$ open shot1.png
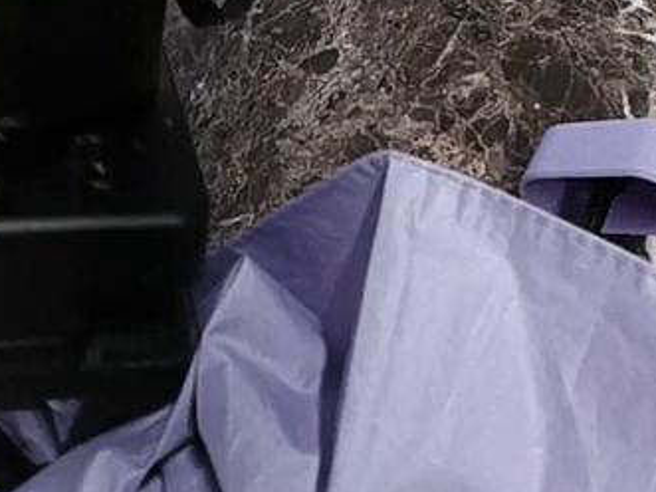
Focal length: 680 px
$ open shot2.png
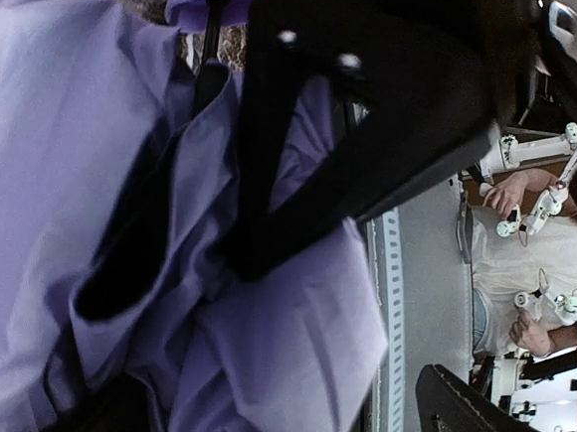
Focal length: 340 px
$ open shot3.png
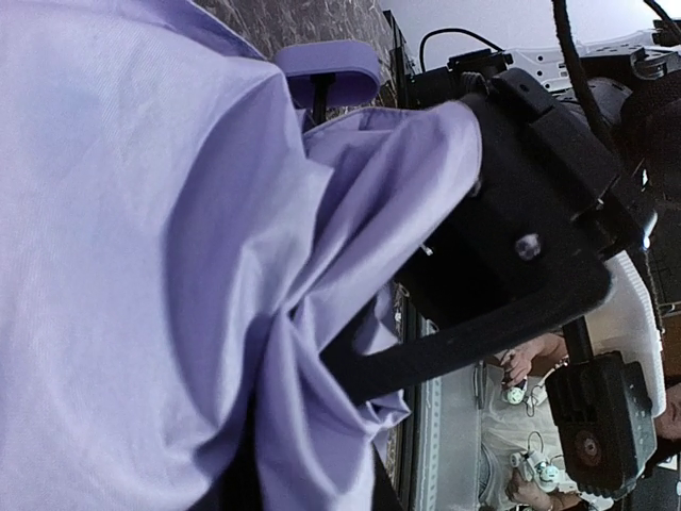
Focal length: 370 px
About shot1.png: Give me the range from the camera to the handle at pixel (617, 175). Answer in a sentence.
In camera coordinates, the handle at pixel (617, 175) has a depth of 16.7 centimetres.
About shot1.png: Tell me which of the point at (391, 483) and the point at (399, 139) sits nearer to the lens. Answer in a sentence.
Of the point at (399, 139) and the point at (391, 483), the one nearer the lens is the point at (391, 483).
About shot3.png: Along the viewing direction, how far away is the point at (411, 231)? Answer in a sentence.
The distance between the lens and the point at (411, 231) is 7.5 centimetres.
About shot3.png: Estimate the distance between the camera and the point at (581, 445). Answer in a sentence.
The point at (581, 445) appears at a camera distance of 10.5 centimetres.
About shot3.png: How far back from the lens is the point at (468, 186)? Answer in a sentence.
The point at (468, 186) sits 8.1 centimetres from the camera.
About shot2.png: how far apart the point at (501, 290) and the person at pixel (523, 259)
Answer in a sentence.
distance from the point at (501, 290) to the person at pixel (523, 259) is roughly 9.9 centimetres
